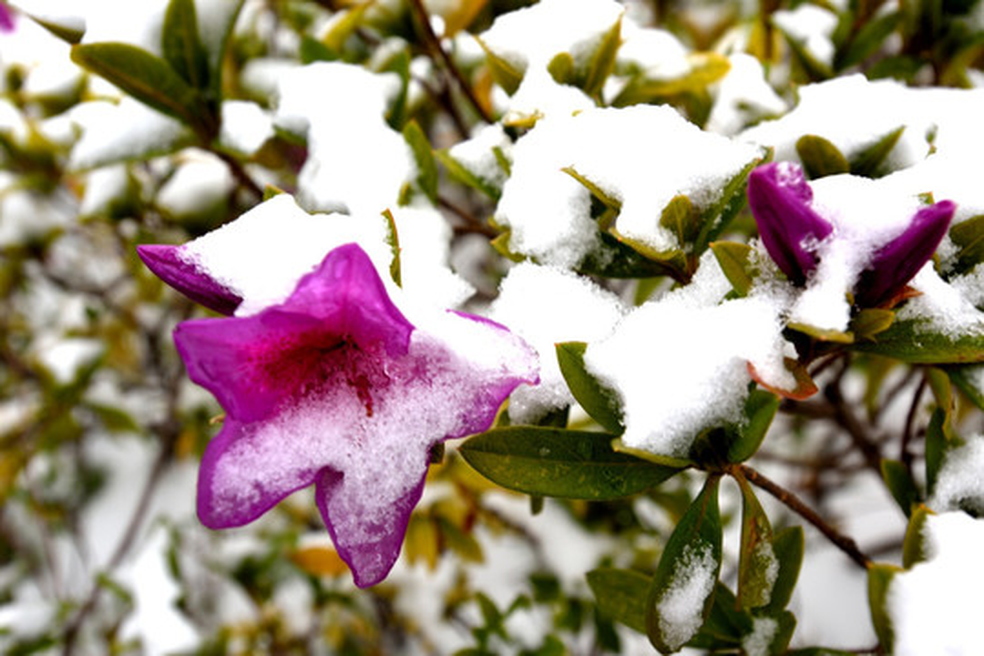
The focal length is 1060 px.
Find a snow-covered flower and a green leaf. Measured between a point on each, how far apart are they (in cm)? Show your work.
Snow-covered flower: at (338, 398), depth ≈ 15.2 cm
Green leaf: at (560, 463), depth ≈ 15.5 cm
Difference in the image plane ≈ 3.3 cm
Depth difference = 15.5 - 15.2 = 0.3 cm
Total distance = √(difference in the image plane² + depth difference²) = √(3.3² + 0.3²) = 3.3 cm
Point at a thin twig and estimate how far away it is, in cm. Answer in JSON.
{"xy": [806, 514], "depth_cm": 16.8}
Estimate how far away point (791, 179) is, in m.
0.138
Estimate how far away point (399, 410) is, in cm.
15.0
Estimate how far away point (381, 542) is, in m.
0.149
